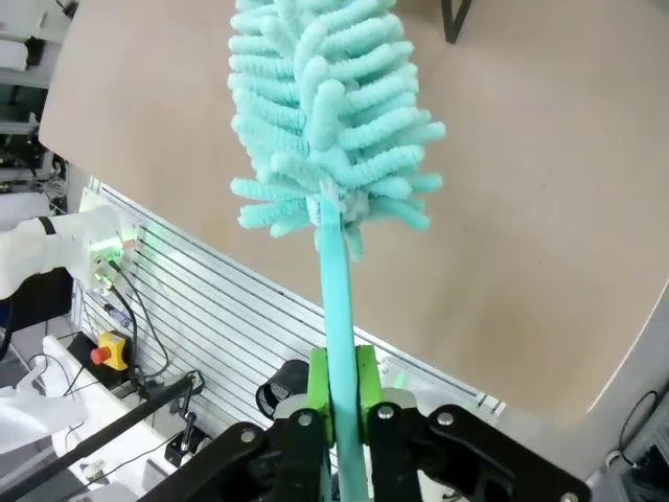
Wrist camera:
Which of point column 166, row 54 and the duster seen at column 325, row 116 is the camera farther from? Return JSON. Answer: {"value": "point column 166, row 54"}
